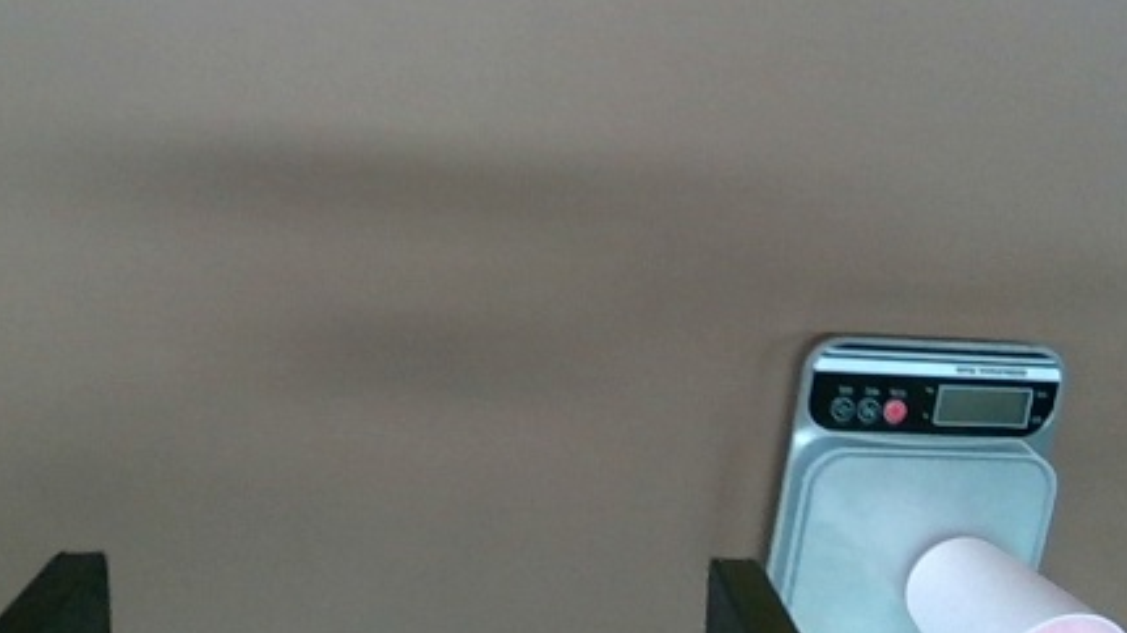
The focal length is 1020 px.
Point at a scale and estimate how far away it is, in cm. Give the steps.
Location: (919, 448)
Edge pixels: (781, 484), (1046, 532)
Size in the image = √((1046 - 781)² + (532 - 484)²) = 269 px
Actual size ≈ 14.6 cm
Depth = focal length · actual size / size in the image = 1020 · 14.6 / 269 = 55.4 cm
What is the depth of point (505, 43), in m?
0.470
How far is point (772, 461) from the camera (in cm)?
53.8
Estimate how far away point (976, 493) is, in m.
0.519
